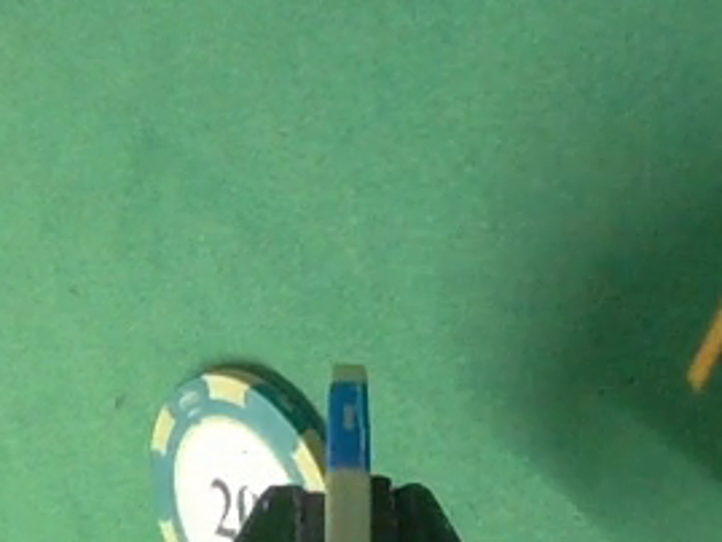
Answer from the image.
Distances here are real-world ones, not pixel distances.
A straight line from point (76, 73) to point (624, 438) would be 4.0 in long.
Point (452, 226) sits 4.7 in from the camera.
Relative to the camera, point (712, 148) sits at a depth of 3.8 in.
With point (320, 331) set to zero depth, point (76, 73) sits at 1.0 in.
The depth gap between point (497, 497) and the farther point (92, 36) is 1.4 in.
The real-world distance between point (712, 148) and point (320, 331) is approximately 2.3 in.
Point (624, 438) lies at roughly 4.3 in from the camera.
